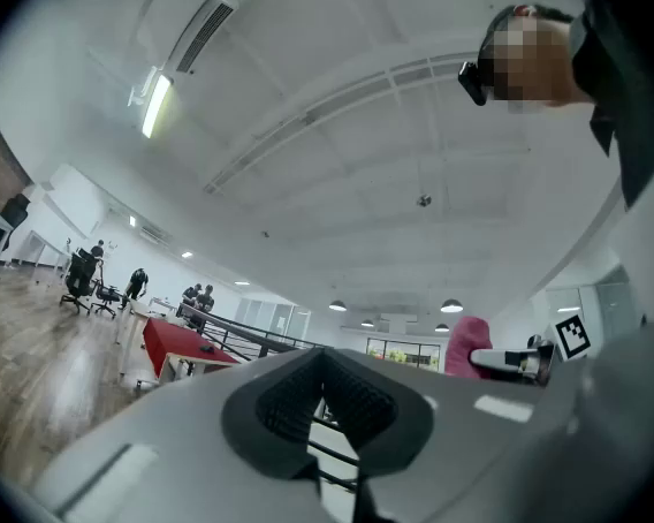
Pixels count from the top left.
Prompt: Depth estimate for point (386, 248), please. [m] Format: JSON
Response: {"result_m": 3.80}

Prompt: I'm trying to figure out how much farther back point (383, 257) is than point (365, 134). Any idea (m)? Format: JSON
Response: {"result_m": 2.13}

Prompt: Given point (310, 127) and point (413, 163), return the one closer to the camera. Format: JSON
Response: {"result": "point (310, 127)"}

